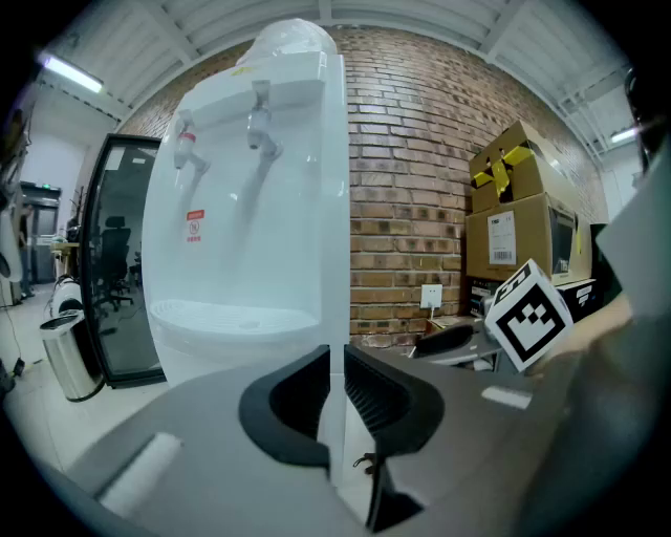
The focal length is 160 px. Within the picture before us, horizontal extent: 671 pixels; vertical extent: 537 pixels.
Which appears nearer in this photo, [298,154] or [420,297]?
[298,154]

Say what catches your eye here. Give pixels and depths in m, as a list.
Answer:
- dispenser (252,209): 0.167 m

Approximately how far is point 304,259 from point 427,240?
0.53 m

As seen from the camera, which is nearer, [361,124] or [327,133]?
[327,133]

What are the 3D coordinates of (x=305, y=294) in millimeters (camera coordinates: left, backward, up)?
(31, -166, -30)

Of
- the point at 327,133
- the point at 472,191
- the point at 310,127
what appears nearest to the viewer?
the point at 327,133

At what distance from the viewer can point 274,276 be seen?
0.17 meters

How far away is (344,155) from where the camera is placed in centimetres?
13.3

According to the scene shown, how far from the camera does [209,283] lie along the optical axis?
171mm

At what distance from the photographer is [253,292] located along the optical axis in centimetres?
17.1

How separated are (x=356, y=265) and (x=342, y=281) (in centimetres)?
41.2

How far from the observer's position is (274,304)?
171 millimetres

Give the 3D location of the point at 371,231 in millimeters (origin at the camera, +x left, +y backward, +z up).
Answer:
(-130, -538, 125)

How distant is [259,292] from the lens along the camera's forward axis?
0.17 meters

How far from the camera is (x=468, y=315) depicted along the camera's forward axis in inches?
19.76

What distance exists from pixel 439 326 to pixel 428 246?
0.928ft

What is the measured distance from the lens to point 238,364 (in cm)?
13.6

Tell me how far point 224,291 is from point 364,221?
47.6cm
